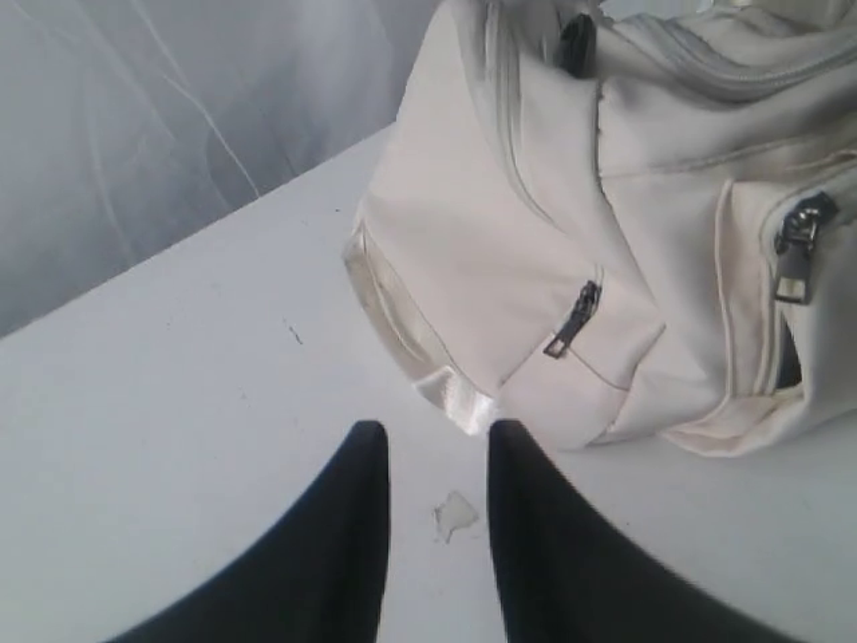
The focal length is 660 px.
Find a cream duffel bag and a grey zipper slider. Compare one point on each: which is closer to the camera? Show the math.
Cream duffel bag: pixel (603, 251), depth ≈ 25.5 cm
Grey zipper slider: pixel (813, 213), depth ≈ 19.8 cm
Depths: 19.8 < 25.5
Closer: grey zipper slider
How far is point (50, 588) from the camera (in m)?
0.368
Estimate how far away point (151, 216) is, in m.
0.716
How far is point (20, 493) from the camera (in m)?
0.432
